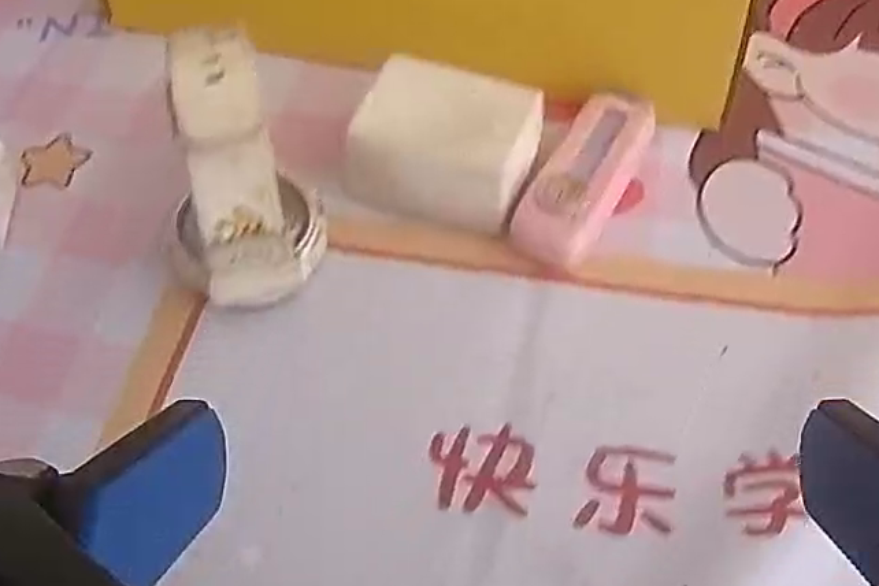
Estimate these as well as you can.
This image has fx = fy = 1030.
> Seen from the wrist camera, is moving the cream wristwatch toward the pink flat case at (586, 178) a move to the right or to the left?
[1] left
[2] right
2
> Horizontal direction for moving the cream wristwatch to the white block at (442, 144)? (left/right)
[1] left
[2] right
2
> With the gripper fingers opening to 1.8 inches, is the pink flat case at (586, 178) too wide to fit between them?
[1] Yes
[2] No
2
